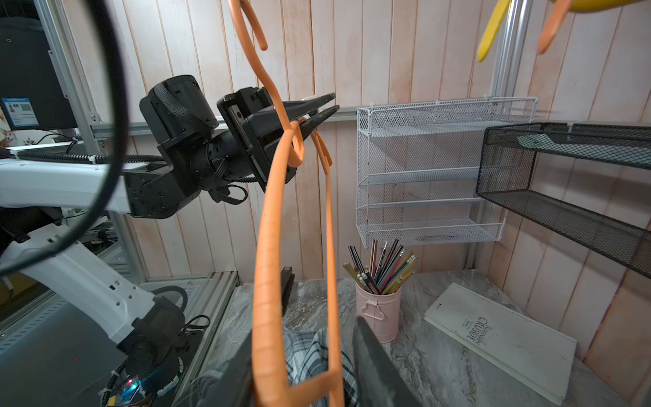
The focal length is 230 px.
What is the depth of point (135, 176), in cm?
26.2
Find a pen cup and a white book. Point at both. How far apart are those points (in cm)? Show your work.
Pen cup: at (378, 308), depth ≈ 45.5 cm
White book: at (523, 346), depth ≈ 43.1 cm
Difference in the image plane ≈ 27.4 cm
Depth difference = 45.5 - 43.1 = 2.4 cm
Distance = √(difference in the image plane² + depth difference²) = √(27.4² + 2.4²) = 27.5 cm
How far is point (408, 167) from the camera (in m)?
0.57
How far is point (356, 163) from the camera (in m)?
0.63
